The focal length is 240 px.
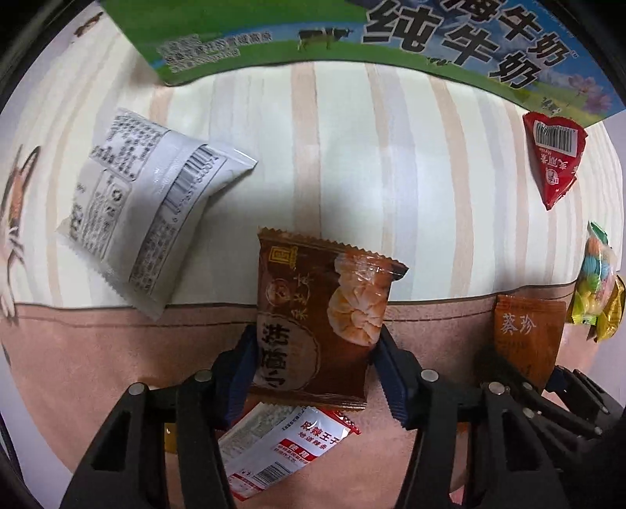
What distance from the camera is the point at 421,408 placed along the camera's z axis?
0.196 ft

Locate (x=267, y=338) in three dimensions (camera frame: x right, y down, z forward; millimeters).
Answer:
(-20, 31, 96)

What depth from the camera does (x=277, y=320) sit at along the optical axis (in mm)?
95

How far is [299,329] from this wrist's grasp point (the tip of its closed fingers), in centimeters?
3.7

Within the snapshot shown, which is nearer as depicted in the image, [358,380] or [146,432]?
[146,432]

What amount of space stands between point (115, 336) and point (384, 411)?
0.180 metres

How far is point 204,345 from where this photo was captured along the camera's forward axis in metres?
0.117

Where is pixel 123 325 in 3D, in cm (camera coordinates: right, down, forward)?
(-12.1, 3.9, 11.3)

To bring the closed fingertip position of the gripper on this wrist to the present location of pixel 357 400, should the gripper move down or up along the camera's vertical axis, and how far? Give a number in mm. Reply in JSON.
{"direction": "down", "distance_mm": 29}

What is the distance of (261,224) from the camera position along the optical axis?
112 mm

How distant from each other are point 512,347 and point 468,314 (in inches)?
1.65

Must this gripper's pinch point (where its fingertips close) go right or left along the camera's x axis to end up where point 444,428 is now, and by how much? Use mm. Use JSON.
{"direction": "right", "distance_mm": 35}

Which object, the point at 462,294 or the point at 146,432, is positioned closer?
the point at 146,432

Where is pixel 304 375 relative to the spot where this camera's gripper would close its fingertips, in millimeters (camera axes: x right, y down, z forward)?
(-4, 14, -33)

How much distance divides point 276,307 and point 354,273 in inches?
1.32

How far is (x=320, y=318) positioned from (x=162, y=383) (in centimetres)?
11.5

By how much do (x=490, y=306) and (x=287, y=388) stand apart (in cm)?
13.3

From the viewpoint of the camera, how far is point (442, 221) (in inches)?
4.54

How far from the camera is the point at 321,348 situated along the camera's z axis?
9.6 cm

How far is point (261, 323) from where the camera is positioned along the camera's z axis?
0.096m

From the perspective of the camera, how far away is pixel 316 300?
0.094m

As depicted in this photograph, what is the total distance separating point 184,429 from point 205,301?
3.10 inches

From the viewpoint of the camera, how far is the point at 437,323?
12.3 centimetres

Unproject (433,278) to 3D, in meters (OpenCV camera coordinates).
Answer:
(0.065, 0.008, 0.120)
